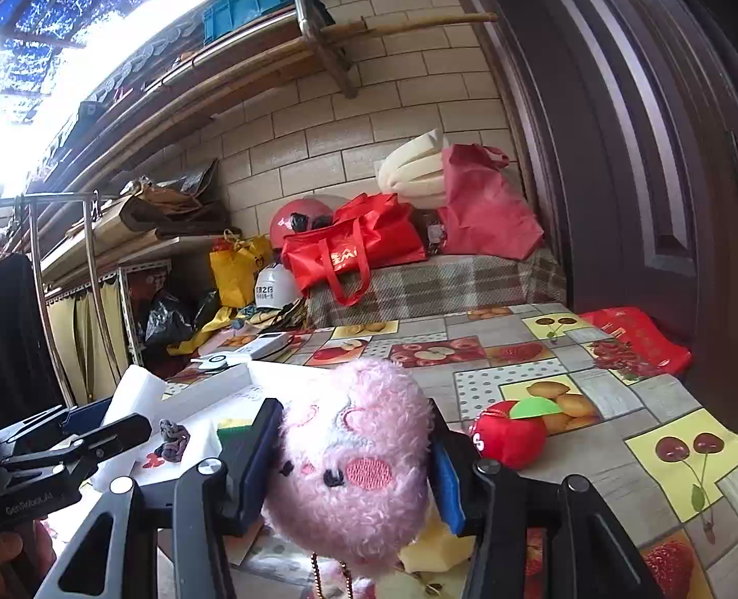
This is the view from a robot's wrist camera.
camera to the red plush apple located at (509, 432) distance pls
I need it in inches. Leave out the unit.
8.6
So how far away from us is the fruit-patterned tablecloth located at (609, 386) in this picture (inches)? Leave out the unit.
11.5
Quick one: the pink plush toy located at (352, 458) or the spot at pixel (500, 352), which is farther out from the camera?
spot at pixel (500, 352)
Identify whichever of the spot at pixel (558, 253) and the spot at pixel (178, 158) lies farther from the camera.
spot at pixel (178, 158)
Tell me: the spot at pixel (399, 212) or the spot at pixel (382, 522), which is nearer the camera?
spot at pixel (382, 522)
